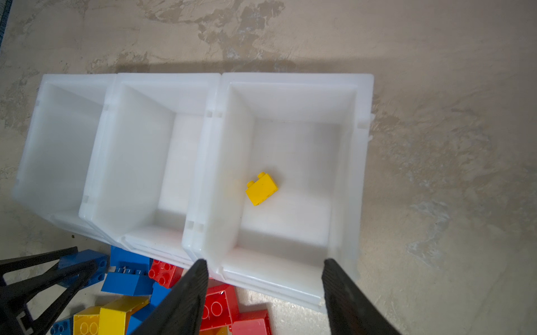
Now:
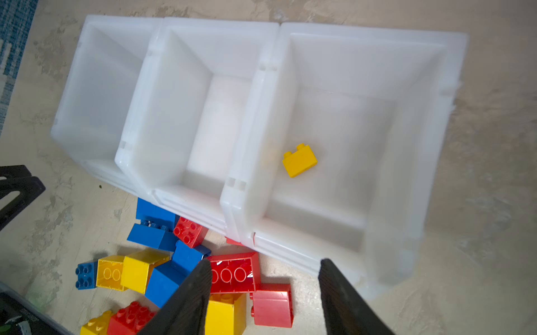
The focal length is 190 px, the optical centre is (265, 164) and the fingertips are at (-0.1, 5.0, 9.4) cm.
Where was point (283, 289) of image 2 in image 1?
[260, 317]
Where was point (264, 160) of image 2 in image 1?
[223, 197]
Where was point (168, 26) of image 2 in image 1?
[121, 81]
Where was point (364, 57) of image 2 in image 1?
[299, 96]
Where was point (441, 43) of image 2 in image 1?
[354, 84]
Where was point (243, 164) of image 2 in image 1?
[199, 207]
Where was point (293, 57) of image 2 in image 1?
[240, 99]
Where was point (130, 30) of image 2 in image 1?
[87, 85]
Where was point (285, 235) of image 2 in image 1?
[253, 264]
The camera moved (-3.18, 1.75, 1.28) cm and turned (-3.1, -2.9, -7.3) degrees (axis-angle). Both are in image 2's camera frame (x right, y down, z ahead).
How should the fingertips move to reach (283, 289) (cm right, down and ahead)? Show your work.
In image 1: (260, 317)
Lens distortion: small
With the camera's turn undone = (260, 317) rotated by (3.1, 2.9, 7.3) degrees = (252, 299)
Parallax in x = 252 - 283 = -31 px
Pixels from centre = 252 - 265 = -13 px
Depth = (focal length · move right - pixels from centre · move ahead) / parallax = (190 · (-3.18) - (-13) · 1.28) / (-31) = (-604.2 - (-16.64)) / (-31) = -587.56 / (-31) = 19.0 cm
Right of the camera ≈ 1.7 cm
Down from the camera ≈ 11.8 cm
From the fingertips = (right, down, depth) - fingertips = (1.7, 11.8, 19.0) - (-0.1, 5.0, 9.4) = (1.8, 6.8, 9.6) cm
Is that point where the fingertips would close? no
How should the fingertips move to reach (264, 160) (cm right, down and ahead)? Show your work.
In image 1: (223, 197)
Lens distortion: small
With the camera's turn undone = (223, 197) rotated by (3.1, 2.9, 7.3) degrees = (230, 181)
Parallax in x = 230 - 264 = -34 px
Pixels from centre = 230 - 265 = -35 px
Depth = (focal length · move right - pixels from centre · move ahead) / parallax = (190 · (-3.18) - (-35) · 1.28) / (-34) = (-604.2 - (-44.8)) / (-34) = -559.4 / (-34) = 16.5 cm
Right of the camera = (x - centre x) · depth / focal length = (264 - 265) · 16.5 / 190 = -0.1 cm
Down from the camera = (y - centre y) · depth / focal length = (160 - 164) · 16.5 / 190 = -0.3 cm
From the fingertips = (right, down, depth) - fingertips = (-0.1, -0.3, 16.5) - (-0.1, 5.0, 9.4) = (0.0, -5.3, 7.1) cm
Is that point where the fingertips would close? no
